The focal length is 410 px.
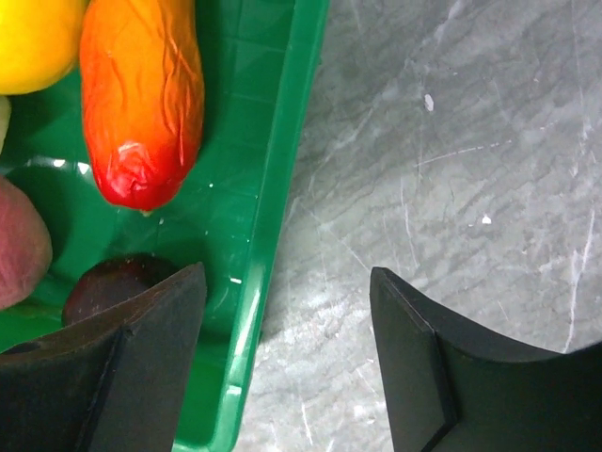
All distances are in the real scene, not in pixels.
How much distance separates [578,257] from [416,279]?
83mm

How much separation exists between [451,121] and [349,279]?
9.9cm

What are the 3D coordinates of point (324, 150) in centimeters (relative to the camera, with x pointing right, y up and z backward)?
(1.2, 4.0, -21.5)

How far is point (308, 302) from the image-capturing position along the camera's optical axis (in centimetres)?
23.7

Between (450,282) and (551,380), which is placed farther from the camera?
(450,282)

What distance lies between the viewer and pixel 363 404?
24.9 cm

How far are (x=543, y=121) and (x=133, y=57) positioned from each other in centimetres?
19.1

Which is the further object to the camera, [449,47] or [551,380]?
[449,47]

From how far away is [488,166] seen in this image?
0.674ft

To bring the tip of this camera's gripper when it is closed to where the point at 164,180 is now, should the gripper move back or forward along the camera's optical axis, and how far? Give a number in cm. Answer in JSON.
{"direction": "forward", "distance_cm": 3.7}

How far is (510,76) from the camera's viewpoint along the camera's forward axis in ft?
0.637

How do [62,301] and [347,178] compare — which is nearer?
[347,178]

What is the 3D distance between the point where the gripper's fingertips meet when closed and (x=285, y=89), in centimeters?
6.8

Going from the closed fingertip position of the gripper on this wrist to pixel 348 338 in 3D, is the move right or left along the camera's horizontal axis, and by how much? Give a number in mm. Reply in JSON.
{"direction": "right", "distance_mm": 33}

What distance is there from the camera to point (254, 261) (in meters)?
0.169

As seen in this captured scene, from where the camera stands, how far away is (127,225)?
238 millimetres

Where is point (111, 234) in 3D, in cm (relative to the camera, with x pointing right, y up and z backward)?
(-11.2, -0.5, -24.1)

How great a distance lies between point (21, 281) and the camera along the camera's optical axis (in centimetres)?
21.0

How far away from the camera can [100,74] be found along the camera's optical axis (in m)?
0.171

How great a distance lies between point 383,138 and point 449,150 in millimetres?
34

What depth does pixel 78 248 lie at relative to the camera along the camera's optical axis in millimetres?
247

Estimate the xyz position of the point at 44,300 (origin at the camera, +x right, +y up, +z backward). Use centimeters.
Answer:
(-16.4, -4.8, -26.0)

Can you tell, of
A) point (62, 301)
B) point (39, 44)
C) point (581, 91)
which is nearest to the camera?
point (39, 44)

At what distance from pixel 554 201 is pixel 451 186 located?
0.169 feet

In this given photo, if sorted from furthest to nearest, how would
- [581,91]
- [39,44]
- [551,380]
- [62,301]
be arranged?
1. [62,301]
2. [581,91]
3. [39,44]
4. [551,380]

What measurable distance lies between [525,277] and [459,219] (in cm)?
4.8

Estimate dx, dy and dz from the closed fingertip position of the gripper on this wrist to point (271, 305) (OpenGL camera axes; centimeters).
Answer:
(-1.3, -2.9, -9.2)
